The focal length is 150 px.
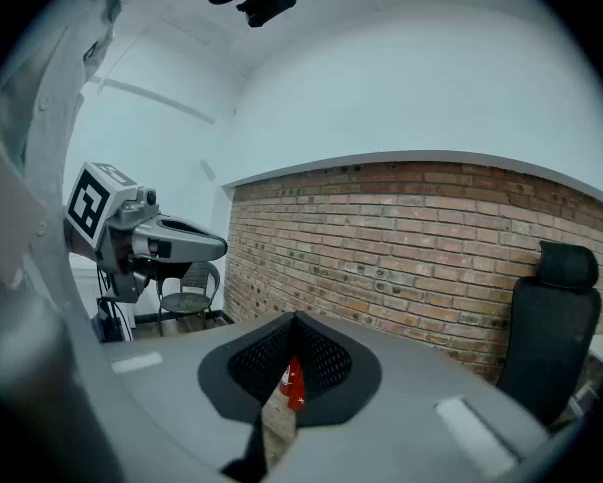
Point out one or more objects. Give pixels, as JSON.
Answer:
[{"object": "box", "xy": [292, 384]}]

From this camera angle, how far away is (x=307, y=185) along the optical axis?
92.6cm

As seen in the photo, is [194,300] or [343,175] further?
[194,300]

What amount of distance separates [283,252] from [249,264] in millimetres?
409

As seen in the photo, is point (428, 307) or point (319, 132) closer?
point (428, 307)

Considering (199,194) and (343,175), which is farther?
(199,194)

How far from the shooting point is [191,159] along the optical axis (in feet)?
3.735

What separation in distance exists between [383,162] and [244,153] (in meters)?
1.078

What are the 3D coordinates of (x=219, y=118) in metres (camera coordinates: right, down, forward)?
(-0.894, -1.356, 1.241)

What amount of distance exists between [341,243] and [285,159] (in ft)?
1.961

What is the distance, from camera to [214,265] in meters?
1.298

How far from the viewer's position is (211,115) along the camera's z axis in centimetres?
117.4

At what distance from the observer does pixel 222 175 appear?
4.439 feet

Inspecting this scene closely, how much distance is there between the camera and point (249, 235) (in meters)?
1.253

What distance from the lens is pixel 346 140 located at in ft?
2.041

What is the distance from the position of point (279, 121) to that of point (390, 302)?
1.312 m

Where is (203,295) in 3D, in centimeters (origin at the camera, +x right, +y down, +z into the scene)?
(-90.0, 50.4, 119.5)

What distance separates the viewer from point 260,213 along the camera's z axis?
118.2 cm
